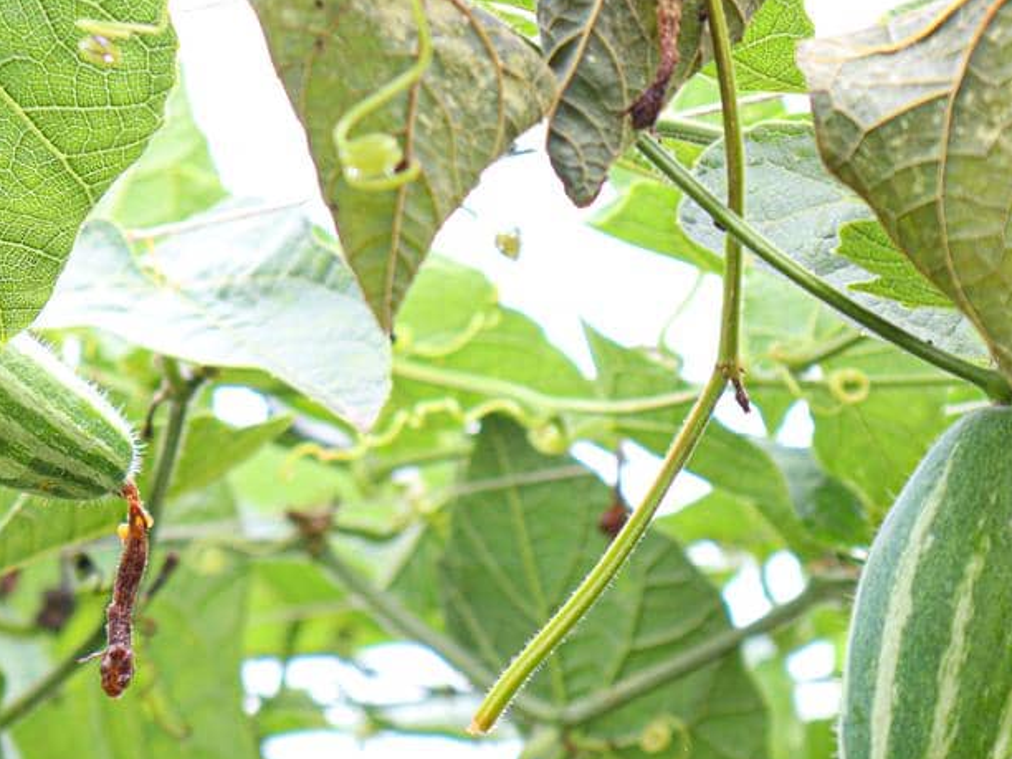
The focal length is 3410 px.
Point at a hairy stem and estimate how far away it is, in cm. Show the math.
Position in the image: (819, 283)
Endpoints: (639, 147), (1007, 399)
Apparent size = √((1007 − 639)² + (399 − 147)²) = 446 px
Real size ≈ 8.3 cm
Depth = focal length × real size / apparent size = 3410 × 8.3 / 446 = 63.5 cm
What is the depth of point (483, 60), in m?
0.572
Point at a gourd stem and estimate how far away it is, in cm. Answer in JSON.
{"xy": [683, 434], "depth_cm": 62.8}
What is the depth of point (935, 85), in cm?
57.5
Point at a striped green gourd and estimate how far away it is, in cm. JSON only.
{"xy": [954, 635], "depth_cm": 60.2}
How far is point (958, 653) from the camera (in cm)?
60.2
